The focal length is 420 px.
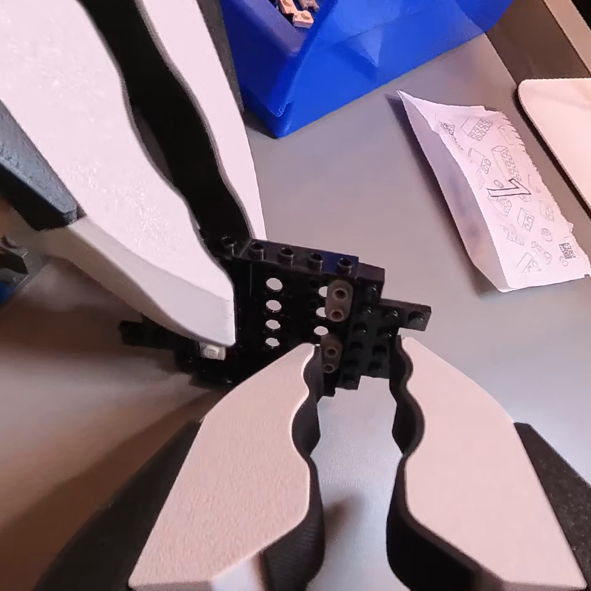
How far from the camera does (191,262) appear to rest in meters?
0.112

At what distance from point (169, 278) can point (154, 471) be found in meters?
0.046

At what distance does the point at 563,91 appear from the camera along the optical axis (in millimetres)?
370

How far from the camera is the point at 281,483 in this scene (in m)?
0.075

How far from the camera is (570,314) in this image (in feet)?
0.794

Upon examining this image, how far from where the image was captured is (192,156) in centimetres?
12.7

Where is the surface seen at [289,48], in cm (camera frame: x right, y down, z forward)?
(0.1, -8.6, 17.8)

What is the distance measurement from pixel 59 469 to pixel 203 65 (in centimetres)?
11.8

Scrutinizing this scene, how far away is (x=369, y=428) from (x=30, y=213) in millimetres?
127

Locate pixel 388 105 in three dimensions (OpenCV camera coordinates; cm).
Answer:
(6.0, -10.9, 27.6)

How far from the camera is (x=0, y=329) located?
146 millimetres

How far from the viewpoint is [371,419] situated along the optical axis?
166mm

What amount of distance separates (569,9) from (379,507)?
0.561 metres

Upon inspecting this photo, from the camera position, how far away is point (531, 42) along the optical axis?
399 mm

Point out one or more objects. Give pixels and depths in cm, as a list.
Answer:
- black brick assembly (287, 304): 13.0 cm
- counter (533, 364): 21.1 cm
- blue bin (397, 37): 23.4 cm
